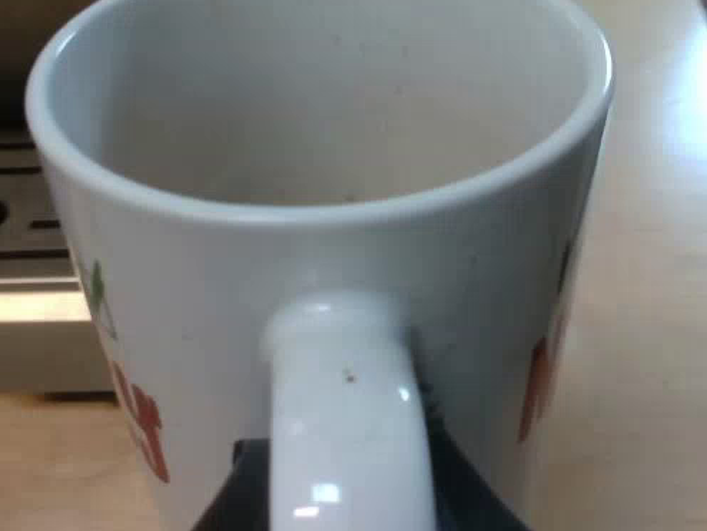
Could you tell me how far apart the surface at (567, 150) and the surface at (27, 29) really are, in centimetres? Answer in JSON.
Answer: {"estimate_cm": 32}
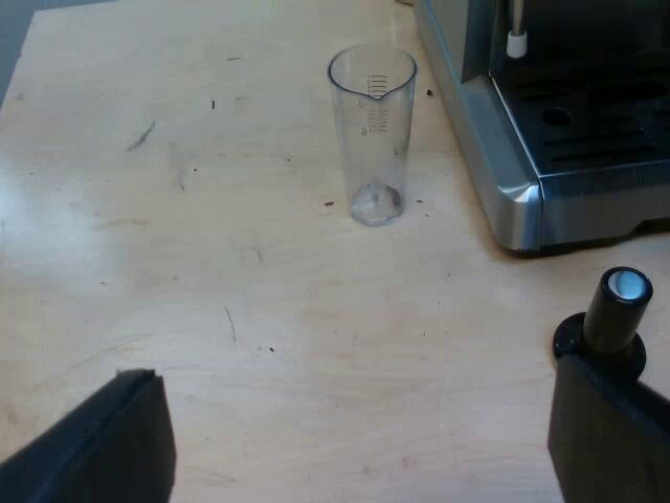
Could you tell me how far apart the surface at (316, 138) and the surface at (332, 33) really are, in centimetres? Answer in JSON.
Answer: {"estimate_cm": 15}
